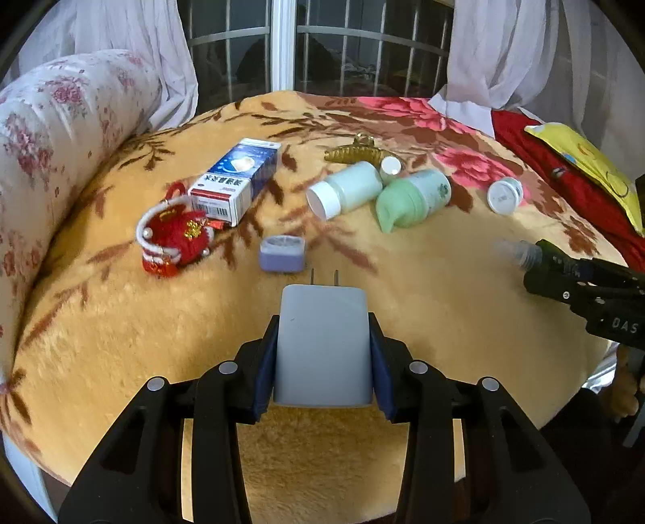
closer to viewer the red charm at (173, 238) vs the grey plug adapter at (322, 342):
the grey plug adapter
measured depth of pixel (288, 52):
16.4 inches
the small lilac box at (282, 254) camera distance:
6.3 inches
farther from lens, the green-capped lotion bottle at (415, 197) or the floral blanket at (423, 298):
the green-capped lotion bottle
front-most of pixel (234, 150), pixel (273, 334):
pixel (273, 334)
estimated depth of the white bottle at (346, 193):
8.6 inches
